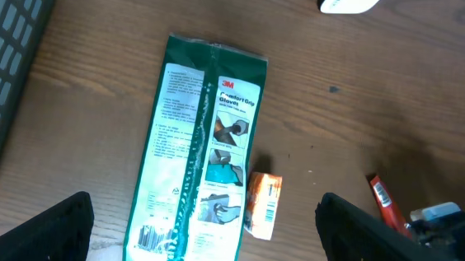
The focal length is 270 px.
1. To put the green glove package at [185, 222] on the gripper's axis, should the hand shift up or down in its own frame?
down
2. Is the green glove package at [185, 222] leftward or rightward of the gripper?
left
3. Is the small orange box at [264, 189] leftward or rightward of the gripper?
right
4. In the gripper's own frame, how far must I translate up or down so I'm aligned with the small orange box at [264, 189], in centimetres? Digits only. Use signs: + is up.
-15.2
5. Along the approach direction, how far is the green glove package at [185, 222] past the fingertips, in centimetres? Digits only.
15.2
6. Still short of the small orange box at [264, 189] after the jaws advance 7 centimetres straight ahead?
yes
